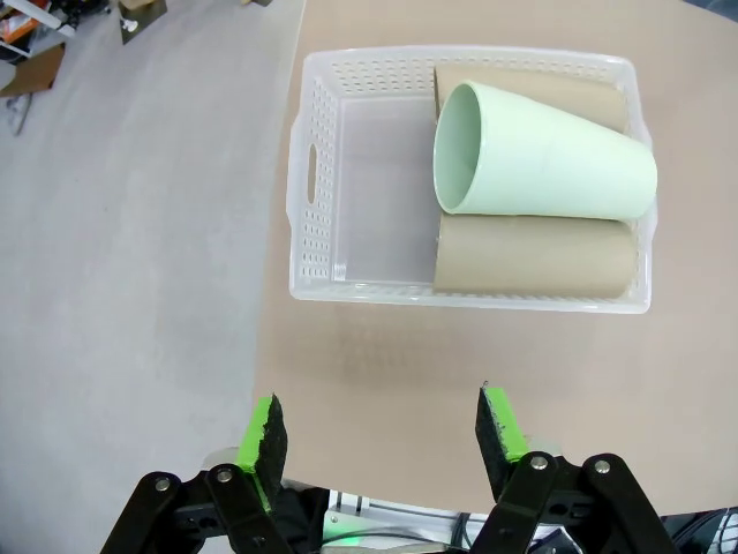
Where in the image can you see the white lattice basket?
(313, 173)

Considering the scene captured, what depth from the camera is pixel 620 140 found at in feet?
0.83

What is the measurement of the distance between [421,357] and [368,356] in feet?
0.17

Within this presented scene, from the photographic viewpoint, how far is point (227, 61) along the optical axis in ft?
4.39

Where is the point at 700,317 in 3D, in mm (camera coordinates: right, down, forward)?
(336, 35, 326)

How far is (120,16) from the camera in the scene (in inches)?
57.66

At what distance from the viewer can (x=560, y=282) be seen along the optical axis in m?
0.29

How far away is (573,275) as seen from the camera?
0.29m

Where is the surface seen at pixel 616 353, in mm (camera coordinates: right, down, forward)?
(237, 68, 347)

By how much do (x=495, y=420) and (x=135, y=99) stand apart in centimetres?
182.8

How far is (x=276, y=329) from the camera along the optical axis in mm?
414

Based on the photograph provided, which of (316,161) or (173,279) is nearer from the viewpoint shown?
(316,161)

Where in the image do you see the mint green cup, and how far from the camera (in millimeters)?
(542, 167), 235 millimeters

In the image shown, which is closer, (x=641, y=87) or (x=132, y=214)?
(x=641, y=87)

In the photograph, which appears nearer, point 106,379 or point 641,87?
point 641,87

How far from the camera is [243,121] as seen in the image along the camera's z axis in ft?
4.33

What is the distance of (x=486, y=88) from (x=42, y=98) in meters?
2.40

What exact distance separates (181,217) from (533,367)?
1329 mm

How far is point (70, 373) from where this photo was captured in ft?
4.92
